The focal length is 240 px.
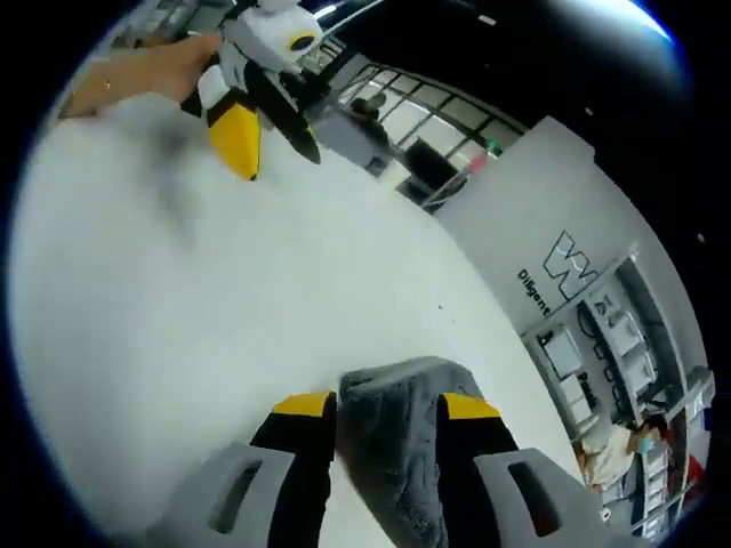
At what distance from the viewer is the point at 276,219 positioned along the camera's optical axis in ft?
0.683

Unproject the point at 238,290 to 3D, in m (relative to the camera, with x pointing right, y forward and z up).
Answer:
(-0.088, 0.134, -0.004)

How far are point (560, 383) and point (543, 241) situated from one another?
1.421 meters

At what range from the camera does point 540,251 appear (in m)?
2.095

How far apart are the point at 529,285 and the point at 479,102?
303.6 centimetres

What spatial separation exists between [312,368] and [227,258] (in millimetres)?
93

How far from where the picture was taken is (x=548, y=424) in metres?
0.444

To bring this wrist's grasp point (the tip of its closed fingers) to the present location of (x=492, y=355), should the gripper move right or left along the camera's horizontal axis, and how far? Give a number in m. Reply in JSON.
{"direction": "right", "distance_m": 0.204}

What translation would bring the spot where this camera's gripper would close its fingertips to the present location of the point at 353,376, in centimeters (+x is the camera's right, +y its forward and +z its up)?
(-2.8, 2.4, -0.5)

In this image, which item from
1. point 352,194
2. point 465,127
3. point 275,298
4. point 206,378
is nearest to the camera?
point 206,378

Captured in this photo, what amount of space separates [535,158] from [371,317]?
113.41 inches

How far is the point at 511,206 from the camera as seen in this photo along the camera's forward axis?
2241mm

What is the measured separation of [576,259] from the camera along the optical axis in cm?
184.8

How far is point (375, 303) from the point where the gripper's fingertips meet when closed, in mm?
117

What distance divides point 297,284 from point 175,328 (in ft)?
0.329

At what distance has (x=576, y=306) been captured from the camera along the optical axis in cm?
180.2

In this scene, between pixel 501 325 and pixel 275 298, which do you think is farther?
pixel 501 325

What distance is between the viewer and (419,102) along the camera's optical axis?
11.811 ft

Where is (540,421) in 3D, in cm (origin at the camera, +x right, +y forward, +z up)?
(37.7, 40.1, -32.0)

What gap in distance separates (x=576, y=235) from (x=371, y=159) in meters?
2.196

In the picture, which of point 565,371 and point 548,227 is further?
point 548,227

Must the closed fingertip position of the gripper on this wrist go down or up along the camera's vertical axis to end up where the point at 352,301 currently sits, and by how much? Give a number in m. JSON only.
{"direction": "up", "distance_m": 0.040}

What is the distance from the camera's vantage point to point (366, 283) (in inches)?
9.82

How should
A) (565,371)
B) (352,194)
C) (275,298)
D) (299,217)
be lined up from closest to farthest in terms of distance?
(275,298) < (299,217) < (352,194) < (565,371)

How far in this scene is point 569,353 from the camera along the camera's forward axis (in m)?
1.526

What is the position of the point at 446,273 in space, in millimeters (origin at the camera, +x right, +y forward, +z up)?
(146, 512, 24)

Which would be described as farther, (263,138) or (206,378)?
(263,138)
